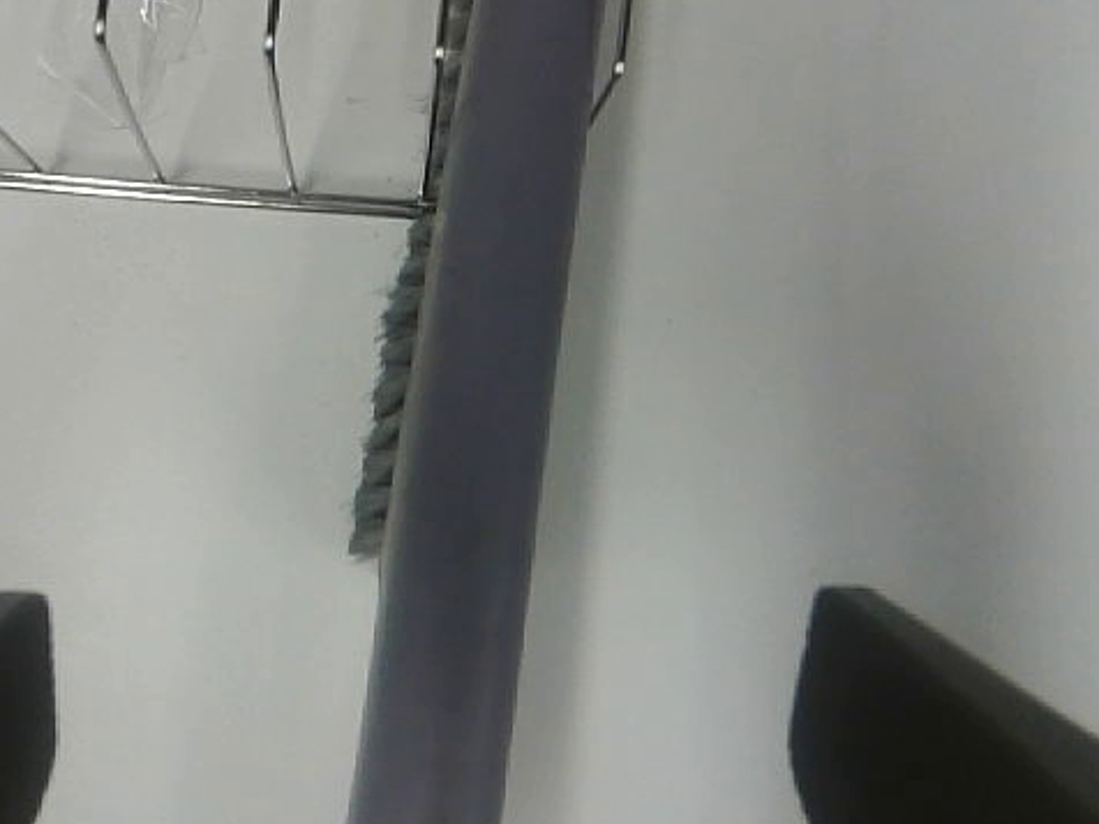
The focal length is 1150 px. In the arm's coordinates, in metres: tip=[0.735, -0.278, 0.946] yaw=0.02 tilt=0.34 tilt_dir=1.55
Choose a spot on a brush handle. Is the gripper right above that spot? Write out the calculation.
Brush handle: pixel (458, 550)
Where the gripper would land: (402, 502)
Offset right in the image ≈ 0.011 m
Offset up in the image ≈ -0.009 m
Image right, in the arm's axes = (cos(yaw), sin(yaw)) = (cos(0.02), sin(0.02)) = (1.000, 0.020)
Image up, in the arm's axes = (-sin(yaw), cos(yaw)) = (-0.020, 1.000)
Move = offset right × image right + offset up × image up = 0.011 × (1.000, 0.020) + (-0.009) × (-0.020, 1.000) = (0.011, -0.009) m
New position = tip + move = (0.735, -0.278) + (0.011, -0.009) = (0.746, -0.287) m
Length of the move = √(0.011² + (-0.009)²) = 0.014 m
Lined up (within 0.02 m)? 0.014 < 0.02, so yes
